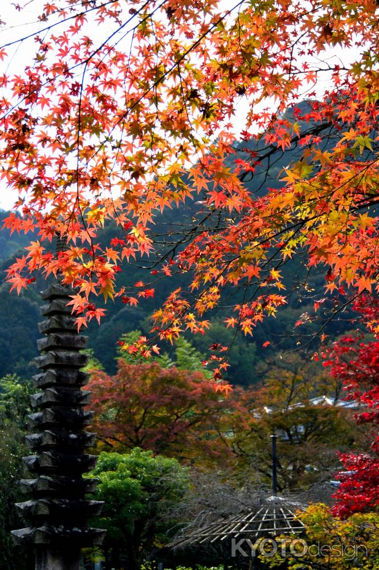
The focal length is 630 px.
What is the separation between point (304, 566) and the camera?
373 inches

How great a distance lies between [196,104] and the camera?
446 centimetres

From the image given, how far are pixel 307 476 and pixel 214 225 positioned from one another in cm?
1268

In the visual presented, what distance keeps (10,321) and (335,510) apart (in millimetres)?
35234

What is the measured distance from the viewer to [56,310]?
7805 mm

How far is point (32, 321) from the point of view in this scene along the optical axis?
136 feet

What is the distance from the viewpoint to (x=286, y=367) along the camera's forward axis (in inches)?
1096

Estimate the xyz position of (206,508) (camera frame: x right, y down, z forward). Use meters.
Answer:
(0.31, 4.04, 11.41)

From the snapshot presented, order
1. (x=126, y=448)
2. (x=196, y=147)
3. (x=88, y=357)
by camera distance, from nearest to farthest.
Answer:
(x=196, y=147)
(x=88, y=357)
(x=126, y=448)

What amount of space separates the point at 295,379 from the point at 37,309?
24.3 metres

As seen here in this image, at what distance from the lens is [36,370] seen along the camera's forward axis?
36.7 metres

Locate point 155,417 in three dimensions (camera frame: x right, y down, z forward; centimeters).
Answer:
(-95, 370, 1759)

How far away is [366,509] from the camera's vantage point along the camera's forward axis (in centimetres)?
1003

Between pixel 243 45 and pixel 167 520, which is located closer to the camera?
pixel 243 45

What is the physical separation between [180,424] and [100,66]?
13560 millimetres

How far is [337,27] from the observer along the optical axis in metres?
4.94

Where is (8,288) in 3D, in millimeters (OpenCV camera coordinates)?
(-12205, 249, 42469)

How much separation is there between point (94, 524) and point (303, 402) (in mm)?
8511

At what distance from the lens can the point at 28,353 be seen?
129 ft

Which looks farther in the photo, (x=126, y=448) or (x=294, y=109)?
(x=126, y=448)

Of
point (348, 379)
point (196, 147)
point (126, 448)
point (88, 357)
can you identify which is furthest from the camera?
point (126, 448)

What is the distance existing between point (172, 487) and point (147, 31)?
36.0 feet

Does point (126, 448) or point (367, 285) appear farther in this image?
point (126, 448)
